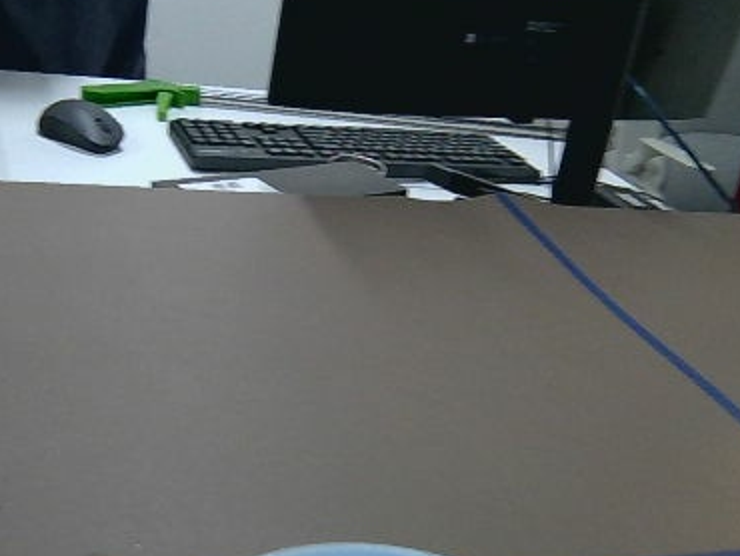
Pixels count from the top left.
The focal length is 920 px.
Comparing the spot at (251, 529) and the spot at (655, 415), the smaller distance from the camera belongs to the spot at (251, 529).
Comparing the spot at (327, 365) and the spot at (563, 271), the smaller distance from the camera belongs to the spot at (327, 365).
Comparing the spot at (497, 171) and the spot at (47, 355), the smaller distance from the camera belongs to the spot at (47, 355).
Measured in 3D, the distance from the spot at (655, 415) to the spot at (327, 365) is 17.3 cm.
The spot at (393, 353) sits 50.0 cm from the camera.
The segment joining the spot at (563, 271) and the spot at (47, 355) has a length of 36.2 cm.
Between the spot at (497, 171) and the spot at (393, 353), the distance is 66.0 cm.
